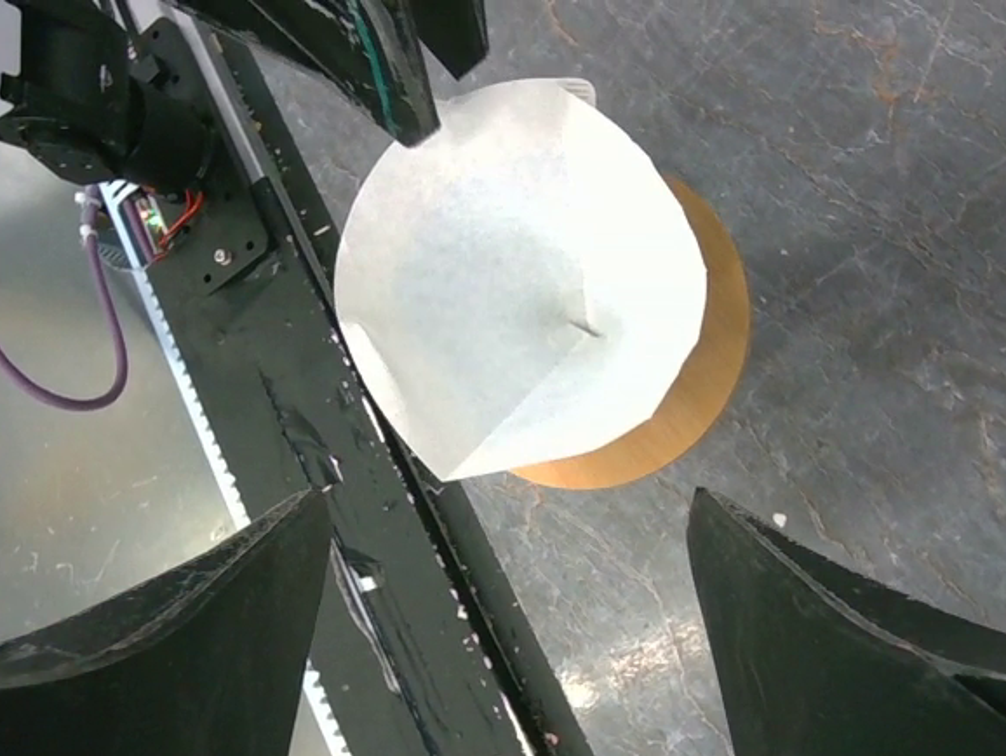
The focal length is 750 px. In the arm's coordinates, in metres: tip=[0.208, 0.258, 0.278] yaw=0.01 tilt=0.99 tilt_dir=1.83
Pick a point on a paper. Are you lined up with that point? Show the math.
Paper: pixel (523, 265)
Where the gripper would land if lowered vertically: (632, 487)
Error right in the image ~ -0.019 m
Error up in the image ~ 0.066 m
Image right, in the arm's axes = (cos(yaw), sin(yaw)) = (cos(0.01), sin(0.01)) = (1.000, 0.010)
Image up, in the arm's axes = (-sin(yaw), cos(yaw)) = (-0.010, 1.000)
Move = error right * image right + error up * image up = -0.019 * (1.000, 0.010) + 0.066 * (-0.010, 1.000) = (-0.020, 0.066) m
Target = tip + move = (0.208, 0.258) + (-0.020, 0.066) = (0.188, 0.324) m
Distance to move = sqrt((-0.020)**2 + 0.066**2) = 0.069 m
Lined up (within 0.02 m)? 0.069 >= 0.02, so no
